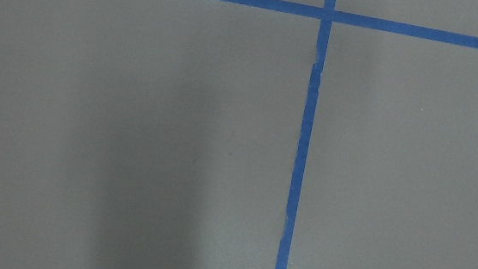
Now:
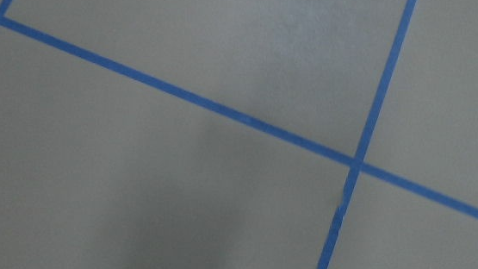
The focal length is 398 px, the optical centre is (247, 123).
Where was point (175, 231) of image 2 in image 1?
[146, 124]
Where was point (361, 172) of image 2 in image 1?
[333, 23]
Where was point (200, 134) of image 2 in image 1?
[148, 16]
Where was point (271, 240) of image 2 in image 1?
[249, 113]
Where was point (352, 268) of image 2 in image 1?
[338, 124]
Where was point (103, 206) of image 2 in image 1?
[64, 114]
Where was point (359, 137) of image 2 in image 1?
out of view
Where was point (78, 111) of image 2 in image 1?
[9, 19]
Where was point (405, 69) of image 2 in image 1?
out of view
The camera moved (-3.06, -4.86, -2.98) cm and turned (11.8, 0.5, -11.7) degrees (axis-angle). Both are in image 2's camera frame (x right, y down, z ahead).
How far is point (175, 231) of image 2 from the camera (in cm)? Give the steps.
Match in image 1: (146, 124)
Lens distortion: small
With the camera's turn undone = (146, 124) rotated by (-11.8, -0.5, 11.7) degrees = (134, 185)
Disparity in y = 185 - 231 = -46 px
Pixels from centre = 185 - 123 = 62 px
Depth = (focal length · move down - pixels from centre · move ahead) / disparity = (398 · (-4.86) - 62 · (-2.98)) / (-46) = (-1934.28 - (-184.76)) / (-46) = -1749.52 / (-46) = 38.0 cm
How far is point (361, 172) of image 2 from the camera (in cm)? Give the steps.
Match in image 1: (333, 23)
Lens distortion: small
With the camera's turn undone = (333, 23) rotated by (-11.8, -0.5, 11.7) degrees = (337, 125)
Disparity in y = 125 - 172 = -47 px
Pixels from centre = 125 - 123 = 2 px
Depth = (focal length · move down - pixels from centre · move ahead) / disparity = (398 · (-4.86) - 2 · (-2.98)) / (-47) = (-1934.28 - (-5.96)) / (-47) = -1928.32 / (-47) = 41.0 cm
